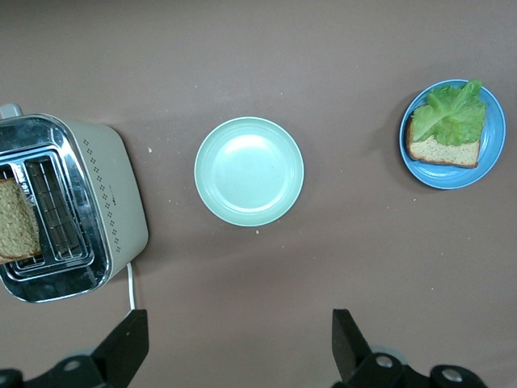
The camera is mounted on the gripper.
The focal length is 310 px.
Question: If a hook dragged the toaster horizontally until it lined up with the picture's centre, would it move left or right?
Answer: right

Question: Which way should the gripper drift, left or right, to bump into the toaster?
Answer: left

